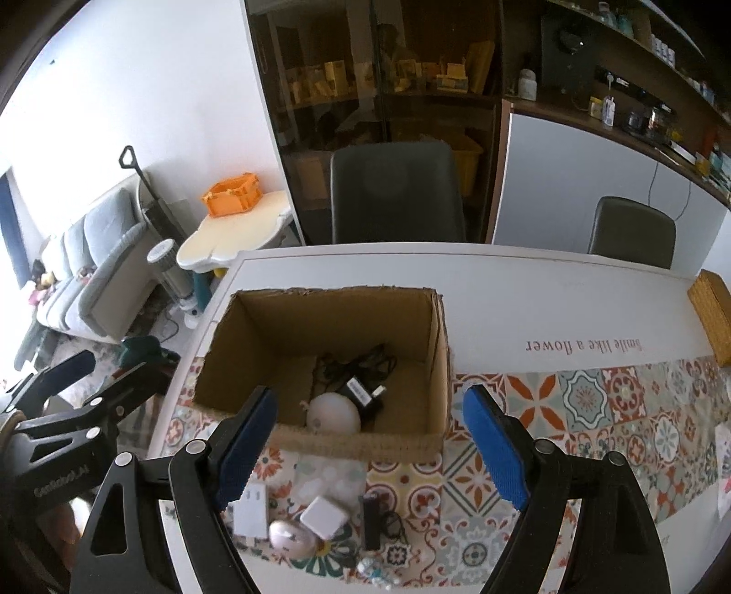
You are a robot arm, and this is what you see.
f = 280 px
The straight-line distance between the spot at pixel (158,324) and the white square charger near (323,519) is 189.4 cm.
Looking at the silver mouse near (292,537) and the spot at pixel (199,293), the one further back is the spot at pixel (199,293).
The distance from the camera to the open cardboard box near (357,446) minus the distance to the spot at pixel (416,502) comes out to -6.0 cm.
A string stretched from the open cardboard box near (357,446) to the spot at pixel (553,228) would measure 110.3 cm.
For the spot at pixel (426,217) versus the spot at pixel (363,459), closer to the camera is the spot at pixel (363,459).
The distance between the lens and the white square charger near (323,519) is 24.6 cm.
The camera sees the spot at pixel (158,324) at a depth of 152.5 cm.
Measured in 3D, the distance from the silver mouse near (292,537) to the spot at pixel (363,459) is 12.9 cm.
